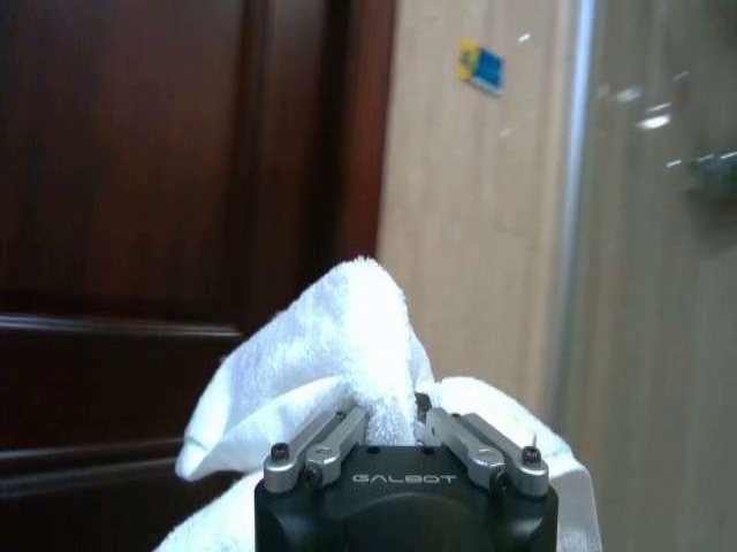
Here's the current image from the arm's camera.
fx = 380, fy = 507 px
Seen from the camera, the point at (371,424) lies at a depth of 17.9 cm.
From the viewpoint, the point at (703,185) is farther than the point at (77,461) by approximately 66.5 cm.
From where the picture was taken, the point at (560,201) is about 88.4 cm away.
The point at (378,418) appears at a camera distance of 18.0 cm.
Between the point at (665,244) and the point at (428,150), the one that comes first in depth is the point at (428,150).
